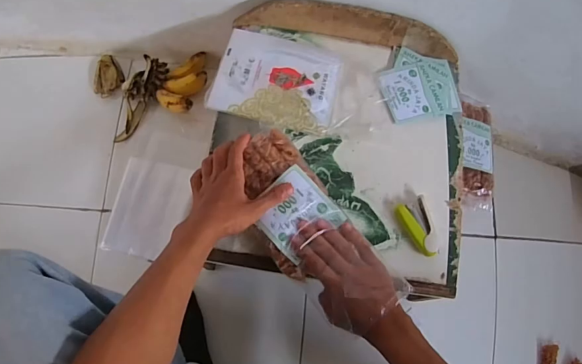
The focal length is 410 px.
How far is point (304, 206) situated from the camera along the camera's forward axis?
0.526m

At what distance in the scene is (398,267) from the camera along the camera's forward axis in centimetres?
56.8

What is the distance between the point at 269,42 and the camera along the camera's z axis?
63.8 centimetres

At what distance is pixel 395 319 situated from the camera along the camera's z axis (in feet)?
1.491

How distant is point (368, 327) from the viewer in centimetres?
46.2

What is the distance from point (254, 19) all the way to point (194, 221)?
37.8 cm

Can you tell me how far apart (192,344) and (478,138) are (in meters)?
0.630

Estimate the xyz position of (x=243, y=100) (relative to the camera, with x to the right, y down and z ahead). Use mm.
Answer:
(-70, -124, 604)

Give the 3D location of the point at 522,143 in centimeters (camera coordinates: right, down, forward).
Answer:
(53.7, -10.0, 82.0)

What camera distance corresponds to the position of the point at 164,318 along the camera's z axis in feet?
1.105

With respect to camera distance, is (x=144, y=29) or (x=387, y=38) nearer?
(x=387, y=38)

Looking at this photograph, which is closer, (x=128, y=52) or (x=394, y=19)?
(x=394, y=19)

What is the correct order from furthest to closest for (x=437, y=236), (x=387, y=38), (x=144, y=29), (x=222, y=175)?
(x=144, y=29) → (x=387, y=38) → (x=437, y=236) → (x=222, y=175)

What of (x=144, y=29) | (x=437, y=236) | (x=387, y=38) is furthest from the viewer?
(x=144, y=29)

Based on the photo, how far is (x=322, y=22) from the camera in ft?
2.105

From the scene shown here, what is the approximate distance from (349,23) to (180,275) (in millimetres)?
487

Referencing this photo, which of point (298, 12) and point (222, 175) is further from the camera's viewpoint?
point (298, 12)

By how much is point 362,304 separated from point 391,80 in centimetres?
36.0

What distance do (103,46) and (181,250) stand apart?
0.652m

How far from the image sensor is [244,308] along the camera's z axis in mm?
684

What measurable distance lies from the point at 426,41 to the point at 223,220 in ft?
1.495

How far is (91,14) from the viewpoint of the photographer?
2.399 ft

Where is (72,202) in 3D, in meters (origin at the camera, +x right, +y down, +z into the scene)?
(-0.428, 0.035, 0.716)
